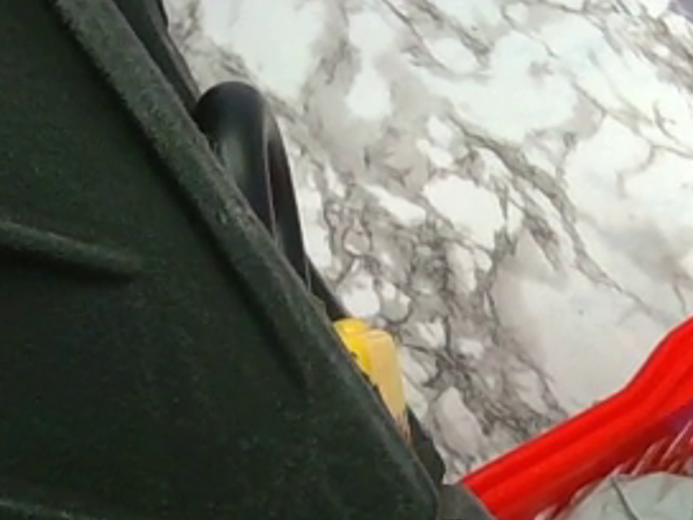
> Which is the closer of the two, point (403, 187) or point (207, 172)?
Point (207, 172).
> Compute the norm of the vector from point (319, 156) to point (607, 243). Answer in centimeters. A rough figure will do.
19 cm.
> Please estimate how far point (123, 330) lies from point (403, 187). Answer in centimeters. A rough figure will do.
55 cm.
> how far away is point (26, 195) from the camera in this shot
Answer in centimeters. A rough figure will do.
8 cm.
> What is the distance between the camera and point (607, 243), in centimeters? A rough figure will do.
63 cm.
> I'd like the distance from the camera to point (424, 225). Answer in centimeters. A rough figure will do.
62 cm.
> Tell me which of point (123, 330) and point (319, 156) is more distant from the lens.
Point (319, 156).
